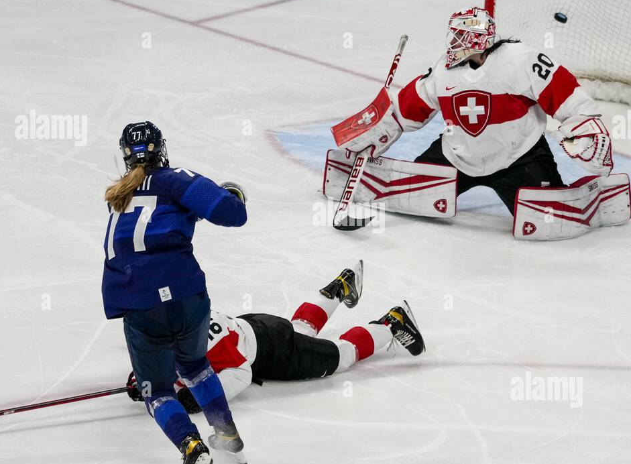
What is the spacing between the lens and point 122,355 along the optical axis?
354 inches

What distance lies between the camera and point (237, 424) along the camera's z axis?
323 inches

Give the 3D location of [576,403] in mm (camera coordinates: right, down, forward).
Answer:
(789, 520, 8559)

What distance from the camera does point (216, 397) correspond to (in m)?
7.58

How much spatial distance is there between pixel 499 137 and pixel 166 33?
17.0 feet

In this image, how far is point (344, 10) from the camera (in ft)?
56.7

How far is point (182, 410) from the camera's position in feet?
24.3

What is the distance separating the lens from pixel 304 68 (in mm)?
15272

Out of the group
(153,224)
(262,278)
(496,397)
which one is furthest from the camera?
(262,278)

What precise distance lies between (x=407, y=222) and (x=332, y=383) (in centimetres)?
283

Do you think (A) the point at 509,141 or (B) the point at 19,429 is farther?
(A) the point at 509,141

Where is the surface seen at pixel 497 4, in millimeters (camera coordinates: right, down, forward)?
(891, -1112, 13840)

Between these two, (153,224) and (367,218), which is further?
(367,218)

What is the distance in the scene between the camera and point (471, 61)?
11130 millimetres

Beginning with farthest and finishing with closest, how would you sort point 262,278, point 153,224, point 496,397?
point 262,278
point 496,397
point 153,224

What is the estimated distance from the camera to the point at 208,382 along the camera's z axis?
758 cm

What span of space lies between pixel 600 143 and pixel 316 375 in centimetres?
258

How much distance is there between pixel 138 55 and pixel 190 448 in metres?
8.30

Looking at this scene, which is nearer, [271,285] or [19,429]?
[19,429]

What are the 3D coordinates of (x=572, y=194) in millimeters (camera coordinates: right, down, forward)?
(1015, -150, 11185)

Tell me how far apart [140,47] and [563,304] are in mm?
5931

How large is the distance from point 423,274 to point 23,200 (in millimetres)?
1899

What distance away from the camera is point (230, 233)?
11.0m
